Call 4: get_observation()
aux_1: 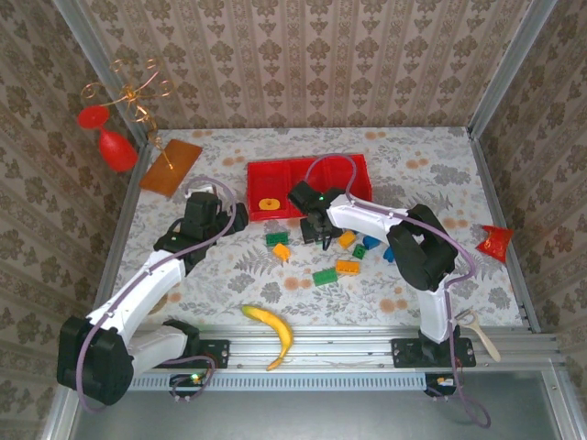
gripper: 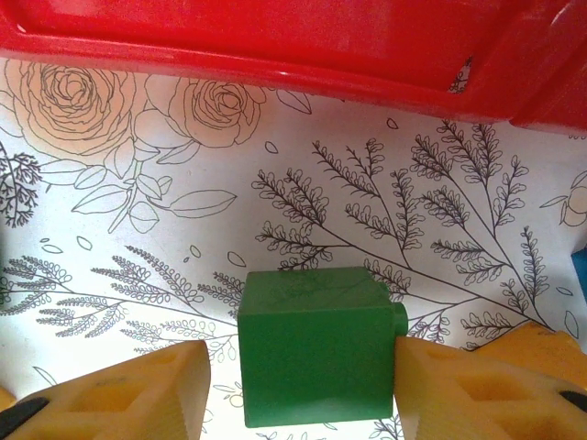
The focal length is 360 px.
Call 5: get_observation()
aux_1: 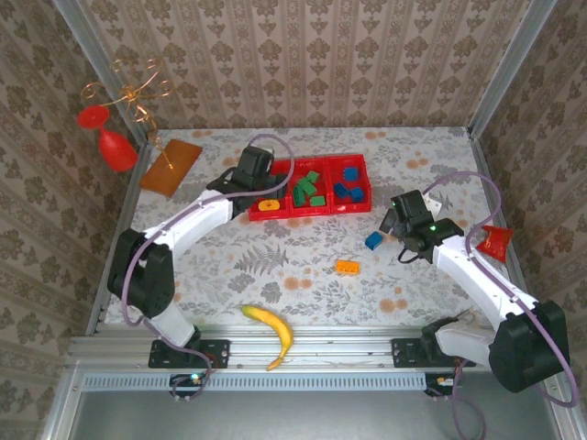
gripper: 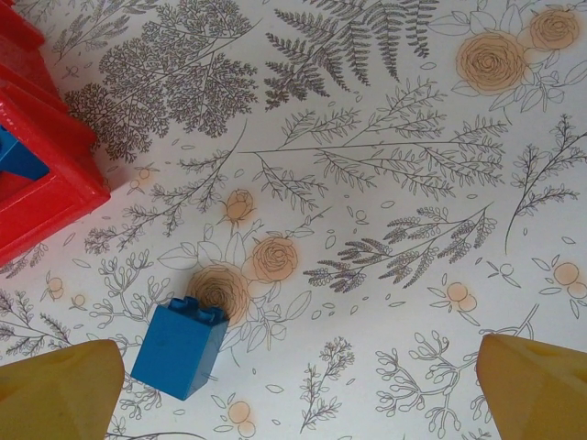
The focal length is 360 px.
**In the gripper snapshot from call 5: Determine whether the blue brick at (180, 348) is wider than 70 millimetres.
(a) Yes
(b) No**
(b) No

